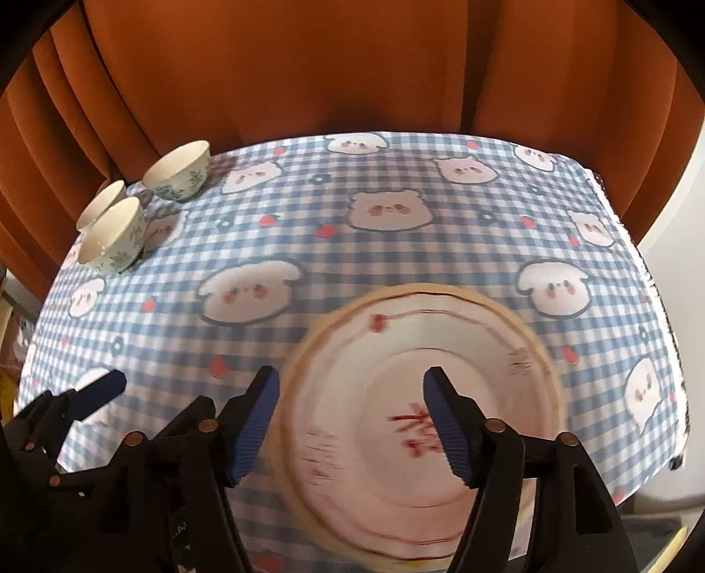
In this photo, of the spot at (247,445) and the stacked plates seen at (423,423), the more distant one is the stacked plates seen at (423,423).
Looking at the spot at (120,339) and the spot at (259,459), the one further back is the spot at (120,339).
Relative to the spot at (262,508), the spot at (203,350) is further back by 73 millimeters.
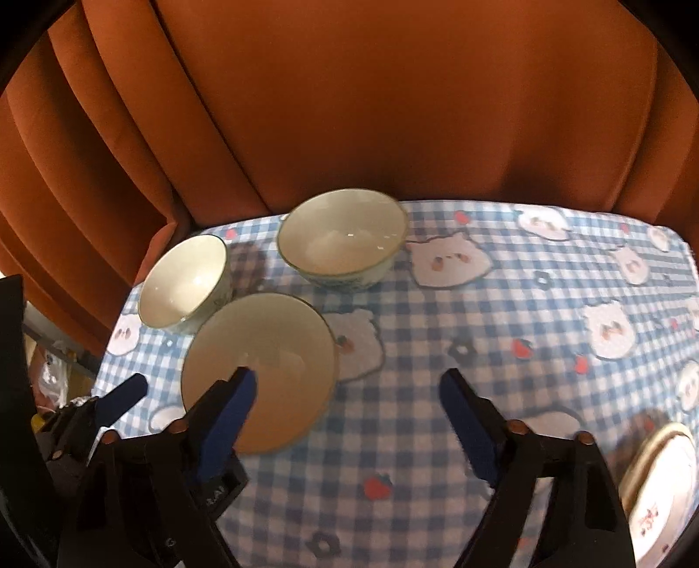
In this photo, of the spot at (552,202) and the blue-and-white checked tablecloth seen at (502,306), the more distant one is the spot at (552,202).
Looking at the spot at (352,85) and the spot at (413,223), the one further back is the spot at (413,223).
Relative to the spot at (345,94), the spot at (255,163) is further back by 80 millimeters.
